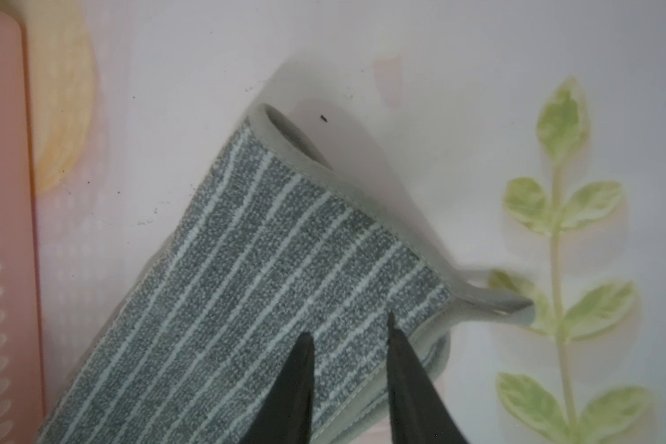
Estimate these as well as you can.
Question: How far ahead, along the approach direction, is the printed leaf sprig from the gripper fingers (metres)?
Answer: 0.024 m or so.

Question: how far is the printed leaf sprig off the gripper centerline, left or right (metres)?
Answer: 0.099 m right, roughly.

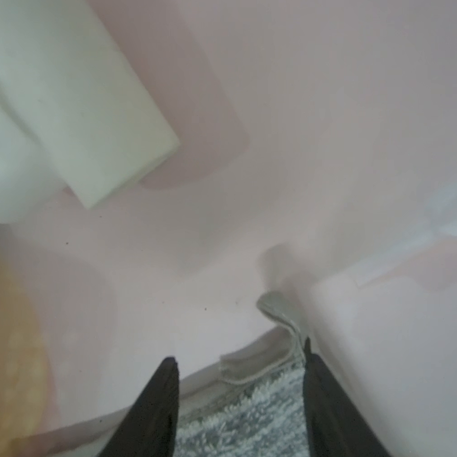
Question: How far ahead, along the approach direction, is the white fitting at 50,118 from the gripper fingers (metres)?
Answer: 0.015 m or so.

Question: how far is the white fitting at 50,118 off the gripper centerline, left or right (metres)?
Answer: 0.049 m left, roughly.

